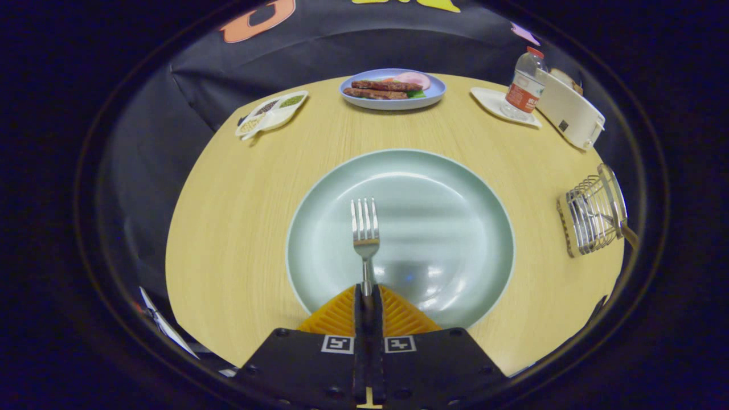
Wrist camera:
[request] What's the depth of the fork at [365, 233] in this frame?
[reply] about 16.9cm
[request] What's the depth of the plate at [444, 228] in this frame?
[reply] about 16.3cm
[request] What's the depth of the tabletop at [228, 228] in this frame?
[reply] about 19.8cm
[request] What's the depth of point [272, 86] in this frame?
[reply] about 42.9cm
[request] What's the depth of point [500, 290] in this frame?
[reply] about 11.1cm
[request] What's the depth of point [487, 294] in this frame?
[reply] about 11.8cm
